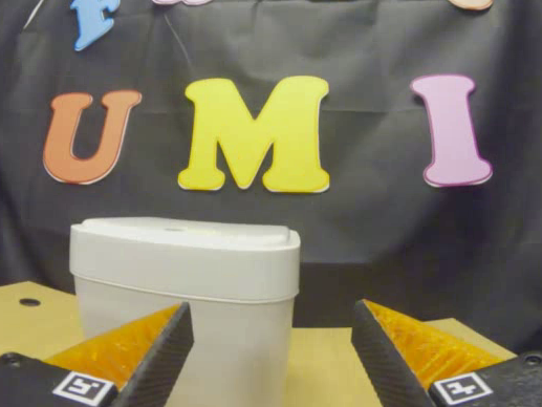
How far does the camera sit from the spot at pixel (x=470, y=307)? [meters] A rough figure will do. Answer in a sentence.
Measured from the camera, the spot at pixel (x=470, y=307) is 0.67 m away.

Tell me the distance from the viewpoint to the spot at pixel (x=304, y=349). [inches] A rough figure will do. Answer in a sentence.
In camera coordinates, the spot at pixel (x=304, y=349) has a depth of 24 in.

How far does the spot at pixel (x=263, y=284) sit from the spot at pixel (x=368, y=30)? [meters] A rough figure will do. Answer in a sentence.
A straight line from the spot at pixel (x=368, y=30) to the spot at pixel (x=263, y=284) would be 0.80 m long.

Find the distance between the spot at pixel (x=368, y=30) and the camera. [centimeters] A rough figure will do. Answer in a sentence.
The camera is separated from the spot at pixel (x=368, y=30) by 73 cm.

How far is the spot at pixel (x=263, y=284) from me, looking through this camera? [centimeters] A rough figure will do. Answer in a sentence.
From the viewpoint of this photo, the spot at pixel (x=263, y=284) is 24 cm away.

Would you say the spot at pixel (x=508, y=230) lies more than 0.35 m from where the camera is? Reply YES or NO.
YES.

